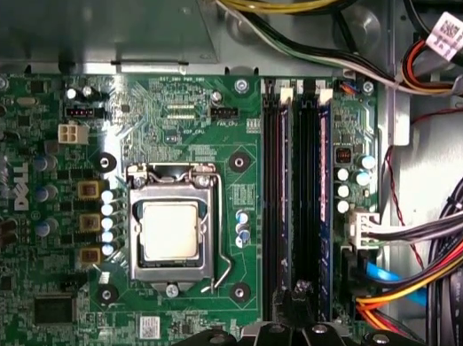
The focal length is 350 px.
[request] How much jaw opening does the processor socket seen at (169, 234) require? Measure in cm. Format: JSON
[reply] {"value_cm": 3}
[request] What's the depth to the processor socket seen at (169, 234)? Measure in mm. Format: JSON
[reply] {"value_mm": 194}
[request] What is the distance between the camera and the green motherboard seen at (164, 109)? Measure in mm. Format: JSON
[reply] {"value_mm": 198}
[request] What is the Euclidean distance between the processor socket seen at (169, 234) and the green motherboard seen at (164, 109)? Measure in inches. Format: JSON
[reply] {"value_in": 3}
